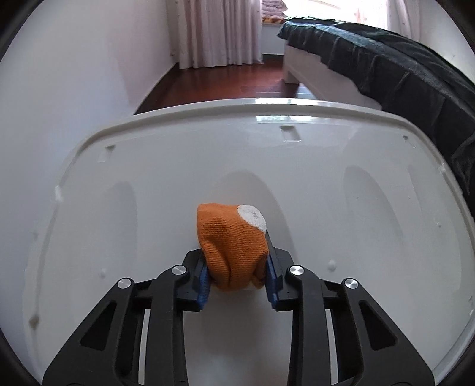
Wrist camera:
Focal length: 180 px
If the arm adds an item to the left end of the row formed by the white plastic bin lid and the orange sock located at (x=231, y=232), which one does it go next to, the white plastic bin lid or the orange sock located at (x=231, y=232)?
Answer:
the orange sock
Of the two sideways gaps around the white plastic bin lid, is the gap to the left border the larger one?
Answer:
yes
Of the statements the orange sock located at (x=231, y=232) is nearer or the white plastic bin lid is nearer, regarding closeness to the lens, which one is an error?
Answer:
the white plastic bin lid is nearer
Suppose someone stood far beyond both objects, looking straight back toward the camera. Which would be farther from them, the white plastic bin lid or the orange sock located at (x=231, y=232)?
Answer:
the orange sock
